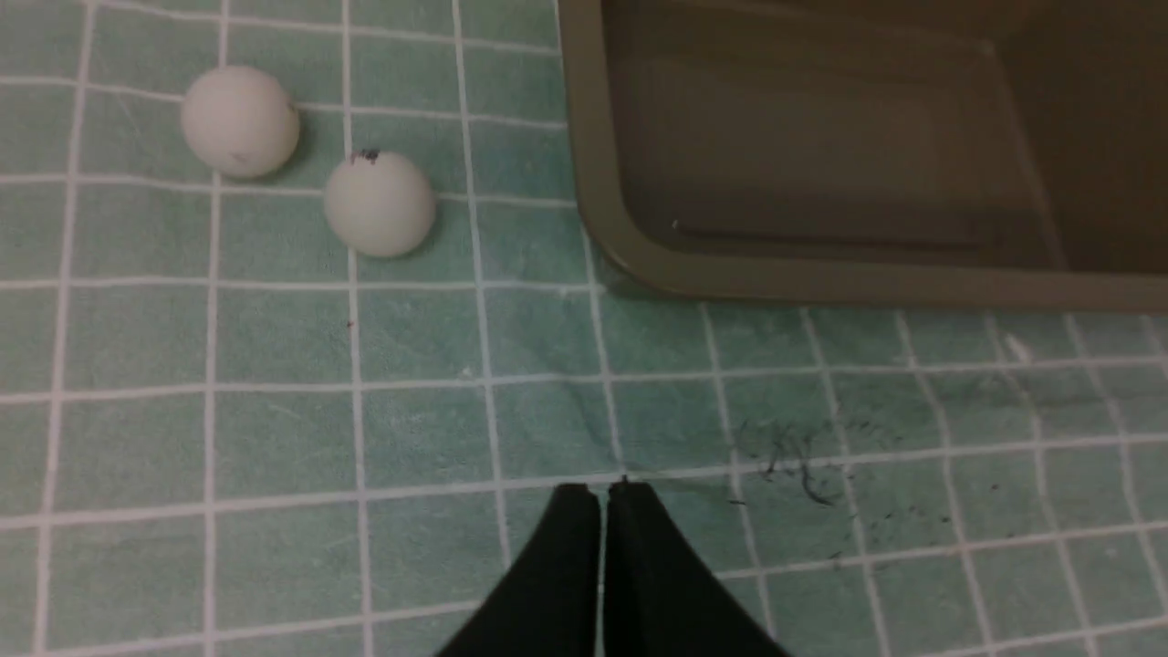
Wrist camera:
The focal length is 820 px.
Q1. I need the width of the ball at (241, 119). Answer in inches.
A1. I'd put it at 1.5 inches.

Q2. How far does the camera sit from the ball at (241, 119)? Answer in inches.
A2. Approximately 11.4 inches.

